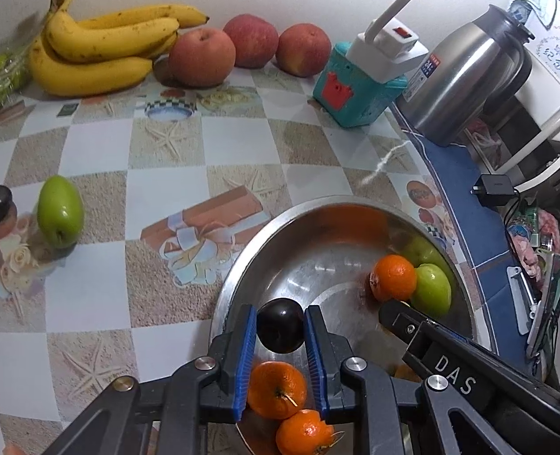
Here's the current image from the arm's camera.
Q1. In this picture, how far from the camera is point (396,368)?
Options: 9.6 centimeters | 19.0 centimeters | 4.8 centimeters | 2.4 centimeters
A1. 19.0 centimeters

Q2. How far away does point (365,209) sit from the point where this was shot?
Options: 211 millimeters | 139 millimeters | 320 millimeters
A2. 211 millimeters

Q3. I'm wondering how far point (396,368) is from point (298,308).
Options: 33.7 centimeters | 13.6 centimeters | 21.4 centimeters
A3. 13.6 centimeters

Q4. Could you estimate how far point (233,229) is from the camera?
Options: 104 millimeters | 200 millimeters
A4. 200 millimeters

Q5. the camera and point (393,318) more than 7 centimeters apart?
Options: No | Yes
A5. Yes

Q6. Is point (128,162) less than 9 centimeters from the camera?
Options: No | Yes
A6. No

